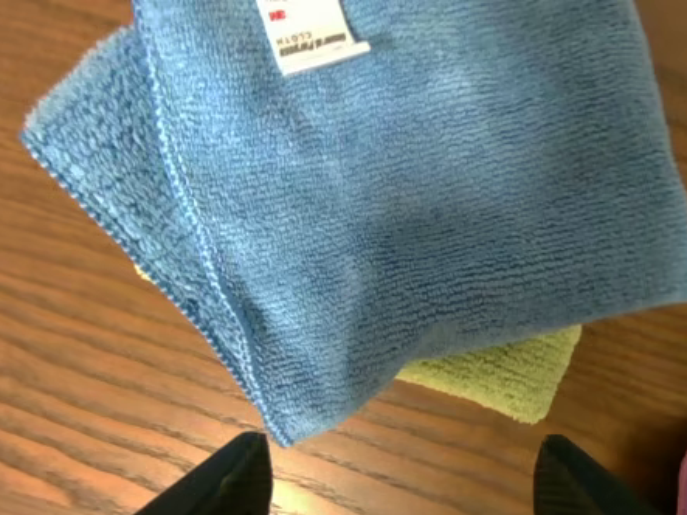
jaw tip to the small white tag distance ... 103 millimetres
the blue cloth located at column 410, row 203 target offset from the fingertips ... right 4 millimetres / up 31 millimetres / forward 61 millimetres
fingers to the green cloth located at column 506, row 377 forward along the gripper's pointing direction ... 66 millimetres
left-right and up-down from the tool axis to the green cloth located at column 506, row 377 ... right 37 millimetres / down 31 millimetres
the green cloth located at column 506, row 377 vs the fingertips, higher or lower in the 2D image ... higher
